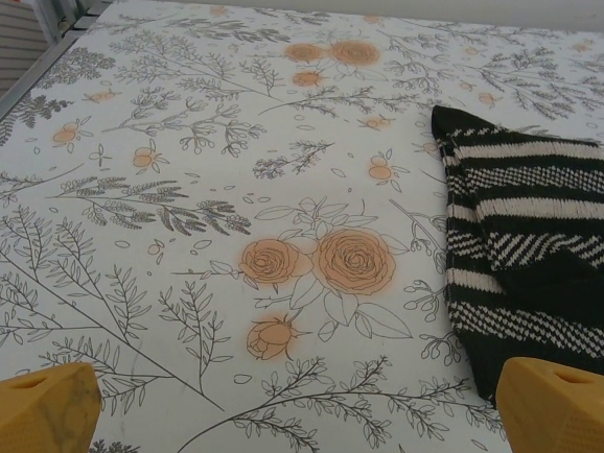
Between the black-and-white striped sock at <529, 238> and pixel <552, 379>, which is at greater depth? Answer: black-and-white striped sock at <529, 238>
